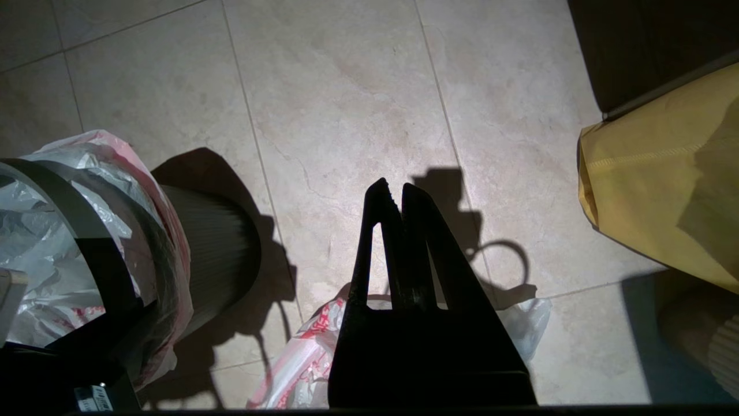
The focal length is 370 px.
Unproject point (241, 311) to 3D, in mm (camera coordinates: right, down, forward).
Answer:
(-217, 171, 616)

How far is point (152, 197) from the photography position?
0.359 meters

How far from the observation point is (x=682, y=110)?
344mm

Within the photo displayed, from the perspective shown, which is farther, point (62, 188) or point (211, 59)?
point (211, 59)

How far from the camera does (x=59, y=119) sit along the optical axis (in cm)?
65.4

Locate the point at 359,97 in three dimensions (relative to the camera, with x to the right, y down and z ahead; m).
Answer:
(-0.020, -0.173, 0.585)

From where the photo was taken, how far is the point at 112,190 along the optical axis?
1.121 ft

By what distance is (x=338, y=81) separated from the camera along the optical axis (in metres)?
0.590

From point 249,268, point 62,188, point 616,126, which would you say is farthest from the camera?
point 249,268

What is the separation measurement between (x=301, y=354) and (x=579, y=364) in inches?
16.00

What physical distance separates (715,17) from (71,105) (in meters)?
1.023

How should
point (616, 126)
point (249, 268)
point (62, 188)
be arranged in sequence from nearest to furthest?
1. point (62, 188)
2. point (616, 126)
3. point (249, 268)

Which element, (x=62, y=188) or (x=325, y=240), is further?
(x=325, y=240)

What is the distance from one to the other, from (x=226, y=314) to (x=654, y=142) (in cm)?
63.9

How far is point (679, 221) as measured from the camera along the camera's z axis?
1.351 feet

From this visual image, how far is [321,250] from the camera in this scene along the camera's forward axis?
596 mm

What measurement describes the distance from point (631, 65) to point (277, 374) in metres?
0.665

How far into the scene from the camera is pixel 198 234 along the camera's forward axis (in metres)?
0.440

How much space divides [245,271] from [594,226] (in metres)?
0.522

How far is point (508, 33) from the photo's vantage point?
21.90 inches

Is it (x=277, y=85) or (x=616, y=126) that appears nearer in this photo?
(x=616, y=126)

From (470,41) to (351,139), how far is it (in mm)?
235

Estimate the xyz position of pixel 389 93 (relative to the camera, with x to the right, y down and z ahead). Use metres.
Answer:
(0.028, -0.177, 0.579)
